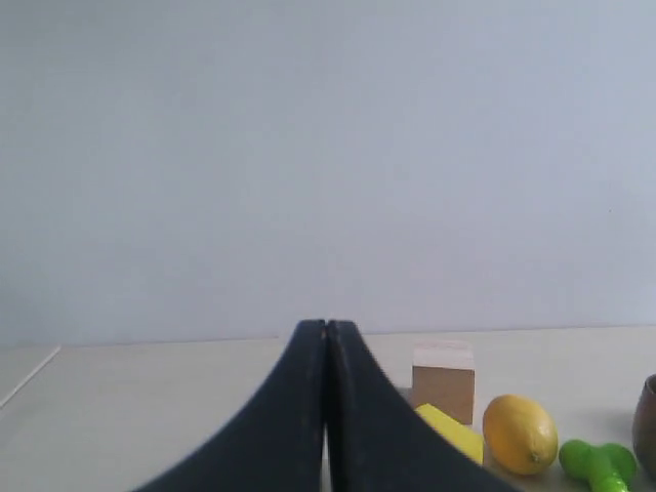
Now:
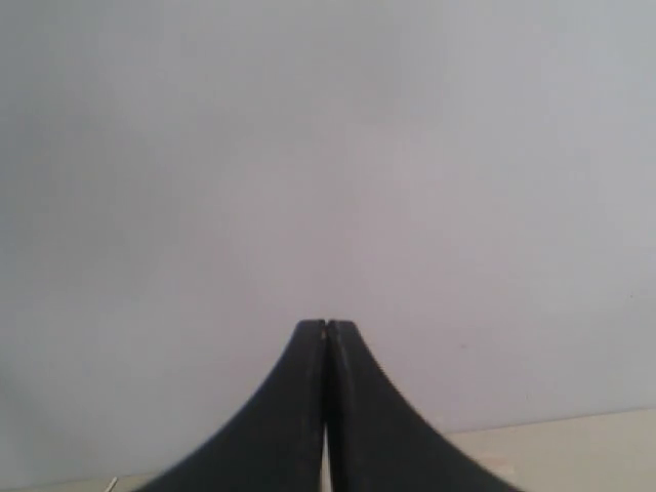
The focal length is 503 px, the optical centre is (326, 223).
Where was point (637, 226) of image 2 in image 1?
[630, 136]
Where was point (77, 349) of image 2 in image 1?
[26, 207]
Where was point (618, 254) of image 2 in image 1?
[606, 165]
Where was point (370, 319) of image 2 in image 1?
[343, 209]
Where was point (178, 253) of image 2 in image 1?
[144, 112]
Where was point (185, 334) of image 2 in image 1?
[145, 204]
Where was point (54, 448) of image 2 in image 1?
out of view
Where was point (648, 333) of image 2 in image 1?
[622, 252]
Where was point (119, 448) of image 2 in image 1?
[66, 319]
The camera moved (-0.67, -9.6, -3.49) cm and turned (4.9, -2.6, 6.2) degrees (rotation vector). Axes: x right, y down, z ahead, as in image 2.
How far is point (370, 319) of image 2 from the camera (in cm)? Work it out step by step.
Same point in image 1: (343, 209)
Lens distortion: small
Without the rotation = (343, 209) rotated by (-4.9, 2.6, -6.2) degrees = (367, 249)
Disparity in y = 249 - 319 = -70 px
Pixels from centre = 249 - 223 = 26 px
Depth = (focal length * move down - pixels from centre * move ahead) / disparity = (503 * (-9.6) - 26 * (-3.49)) / (-70) = (-4828.8 - (-90.74)) / (-70) = -4738.06 / (-70) = 67.7 cm
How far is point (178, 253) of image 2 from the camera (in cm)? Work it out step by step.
Same point in image 1: (144, 112)
Lens distortion: small
Without the rotation = (144, 112) rotated by (-4.9, 2.6, -6.2) degrees = (163, 176)
Disparity in y = 176 - 253 = -77 px
Pixels from centre = 176 - 223 = -47 px
Depth = (focal length * move down - pixels from centre * move ahead) / disparity = (503 * (-9.6) - (-47) * (-3.49)) / (-77) = (-4828.8 - 164.03) / (-77) = -4992.83 / (-77) = 64.8 cm
